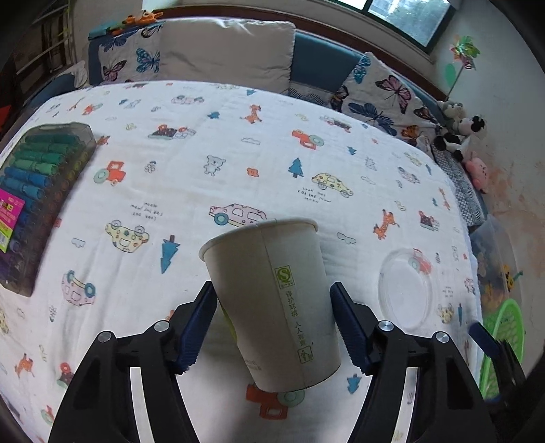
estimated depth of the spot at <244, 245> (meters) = 0.09
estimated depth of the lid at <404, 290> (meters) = 0.19
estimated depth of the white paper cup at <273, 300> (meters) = 0.09
